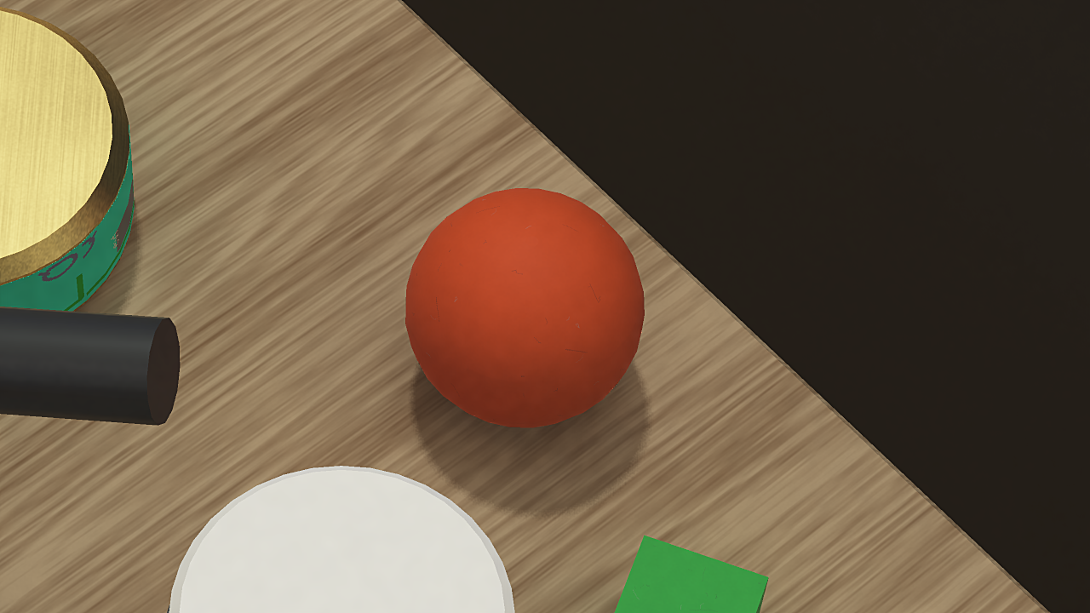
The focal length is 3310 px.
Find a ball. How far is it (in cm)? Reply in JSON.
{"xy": [524, 307], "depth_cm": 75.7}
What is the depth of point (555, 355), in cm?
76.0
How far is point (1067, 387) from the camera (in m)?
0.969
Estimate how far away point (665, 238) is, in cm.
111.4
